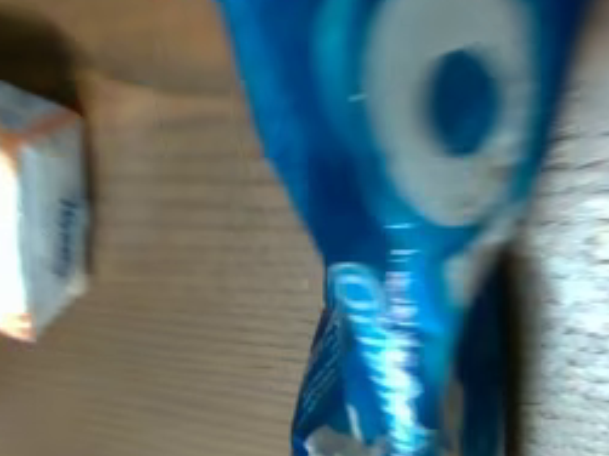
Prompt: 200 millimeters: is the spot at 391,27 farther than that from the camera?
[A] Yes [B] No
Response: [B] No

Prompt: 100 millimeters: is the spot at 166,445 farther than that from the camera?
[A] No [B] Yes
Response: [B] Yes

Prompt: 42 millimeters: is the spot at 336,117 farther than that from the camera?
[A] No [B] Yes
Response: [B] Yes

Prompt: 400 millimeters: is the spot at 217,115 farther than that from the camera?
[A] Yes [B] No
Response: [B] No

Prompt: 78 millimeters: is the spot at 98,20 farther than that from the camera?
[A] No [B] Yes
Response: [B] Yes

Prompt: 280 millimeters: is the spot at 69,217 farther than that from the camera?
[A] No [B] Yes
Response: [A] No

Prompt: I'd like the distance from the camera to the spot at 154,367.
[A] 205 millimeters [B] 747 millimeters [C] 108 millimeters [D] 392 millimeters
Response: [A] 205 millimeters

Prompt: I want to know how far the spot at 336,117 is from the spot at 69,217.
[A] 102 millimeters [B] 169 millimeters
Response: [A] 102 millimeters

